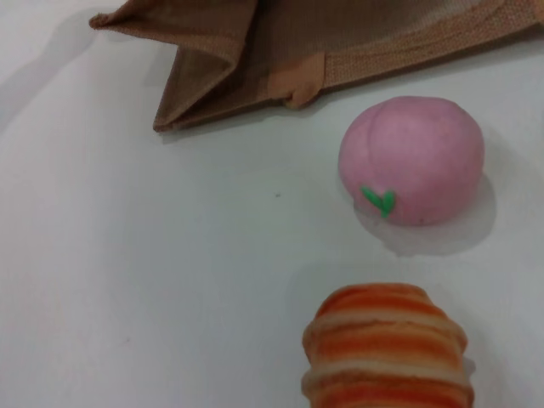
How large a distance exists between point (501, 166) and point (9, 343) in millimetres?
278

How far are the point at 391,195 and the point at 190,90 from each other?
0.156m

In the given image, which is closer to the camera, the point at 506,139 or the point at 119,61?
the point at 506,139

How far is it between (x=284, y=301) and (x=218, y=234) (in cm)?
5.7

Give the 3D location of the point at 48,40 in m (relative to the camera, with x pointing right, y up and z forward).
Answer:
(-0.193, 0.139, 0.438)

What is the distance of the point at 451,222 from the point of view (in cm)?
25.4

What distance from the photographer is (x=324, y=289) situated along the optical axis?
0.252 metres

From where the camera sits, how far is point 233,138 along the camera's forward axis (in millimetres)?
320

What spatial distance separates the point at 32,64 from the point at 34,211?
158 mm

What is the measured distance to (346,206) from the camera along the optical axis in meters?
0.273

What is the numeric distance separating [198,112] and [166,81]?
2.18 inches

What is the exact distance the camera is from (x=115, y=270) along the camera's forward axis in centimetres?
29.0

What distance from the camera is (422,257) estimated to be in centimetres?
24.8

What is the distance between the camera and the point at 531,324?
8.72 inches

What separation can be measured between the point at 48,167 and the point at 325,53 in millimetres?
199

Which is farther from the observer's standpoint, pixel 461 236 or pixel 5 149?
pixel 5 149

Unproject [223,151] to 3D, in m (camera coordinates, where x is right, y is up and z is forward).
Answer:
(-0.033, 0.033, 0.316)

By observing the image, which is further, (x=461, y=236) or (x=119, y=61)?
(x=119, y=61)

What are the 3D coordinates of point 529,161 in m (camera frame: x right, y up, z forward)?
(0.125, 0.022, 0.258)

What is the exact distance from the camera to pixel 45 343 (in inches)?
10.99

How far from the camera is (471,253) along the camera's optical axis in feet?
0.795
